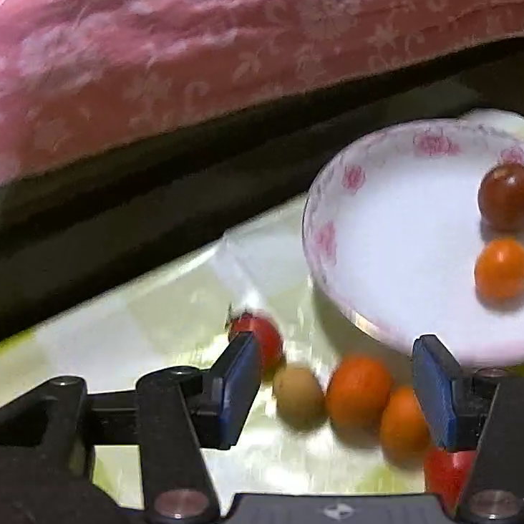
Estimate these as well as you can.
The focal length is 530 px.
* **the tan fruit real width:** 2.3 cm.
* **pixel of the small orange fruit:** (x=503, y=270)
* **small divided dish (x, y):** Not in frame.
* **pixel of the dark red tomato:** (x=510, y=195)
